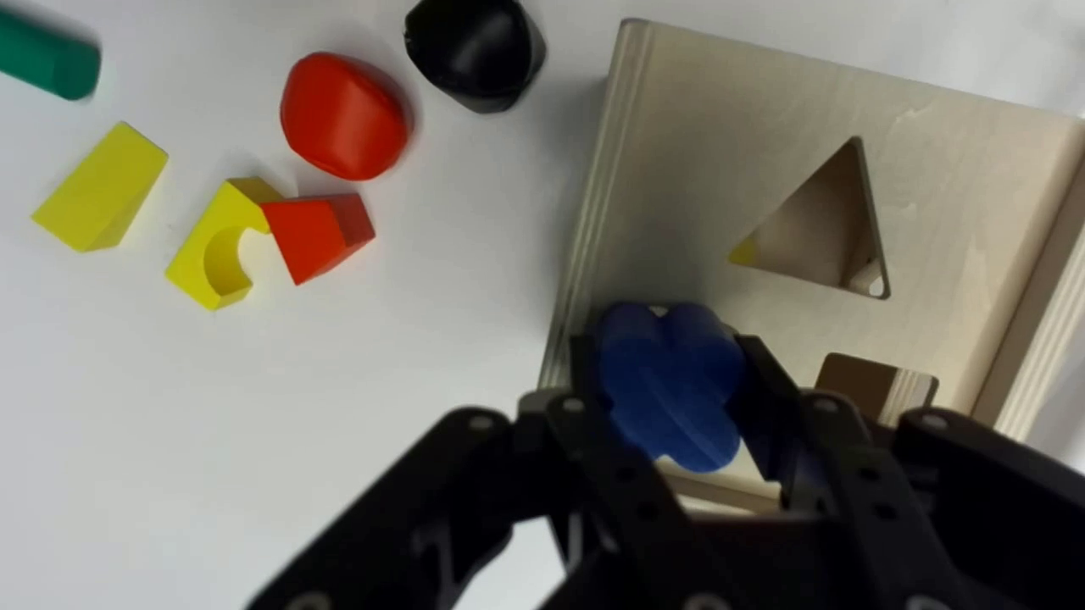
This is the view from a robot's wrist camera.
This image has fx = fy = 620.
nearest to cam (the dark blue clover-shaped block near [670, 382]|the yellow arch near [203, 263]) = the dark blue clover-shaped block
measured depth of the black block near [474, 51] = 25.5 cm
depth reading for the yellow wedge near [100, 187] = 31.5 cm
